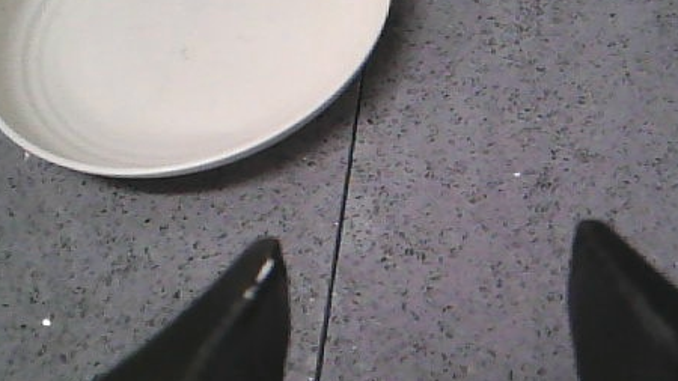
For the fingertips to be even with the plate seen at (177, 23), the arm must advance 26.4 cm.
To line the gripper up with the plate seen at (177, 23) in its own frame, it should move 12.5 cm left and 3.2 cm down.
